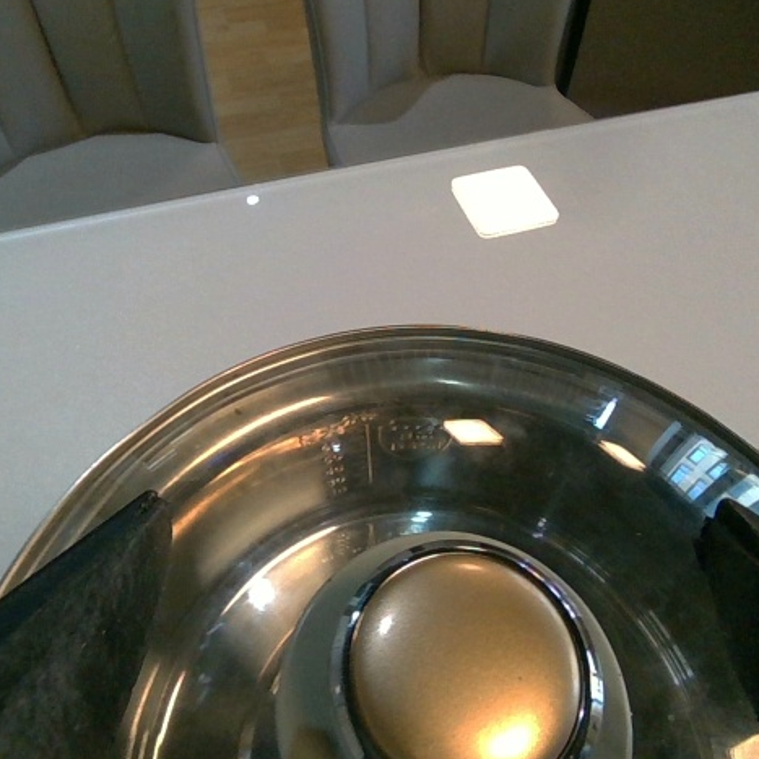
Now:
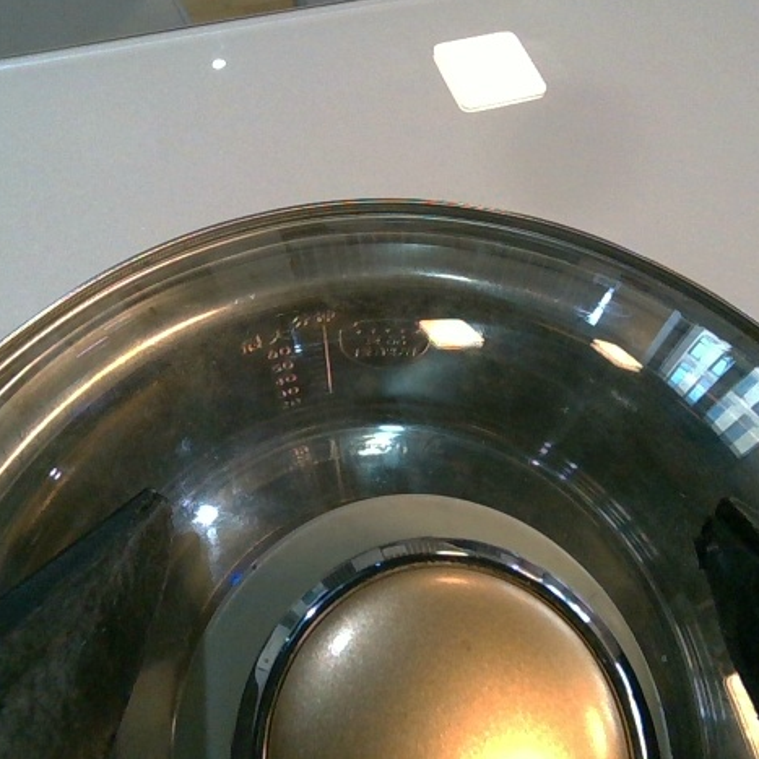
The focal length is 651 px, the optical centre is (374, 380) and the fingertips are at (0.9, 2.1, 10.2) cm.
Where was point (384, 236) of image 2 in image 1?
[418, 352]
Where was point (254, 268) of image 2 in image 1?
[314, 378]
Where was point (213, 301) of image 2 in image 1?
[283, 403]
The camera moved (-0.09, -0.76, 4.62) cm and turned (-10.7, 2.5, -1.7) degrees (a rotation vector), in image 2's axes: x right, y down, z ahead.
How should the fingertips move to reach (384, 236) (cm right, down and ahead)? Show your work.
In image 1: (418, 352)
Lens distortion: small
Corrected for the turn = (418, 352) rotated by (10.7, -2.5, 1.7) degrees = (393, 229)
Shift in x = 393 - 384 = 9 px, too small to triangulate
Depth ≈ 18.0 cm
Right of the camera = (x - centre x) × depth / focal length = (384 - 374) × 18.0 / 651 = 0.3 cm
Down from the camera = (y - centre y) × depth / focal length = (236 - 380) × 18.0 / 651 = -4.0 cm
From the fingertips = (right, down, depth) - fingertips = (0.3, -4.0, 18.0) - (0.9, 2.1, 10.2) = (-0.6, -6.1, 7.8) cm
Between the fingers? no
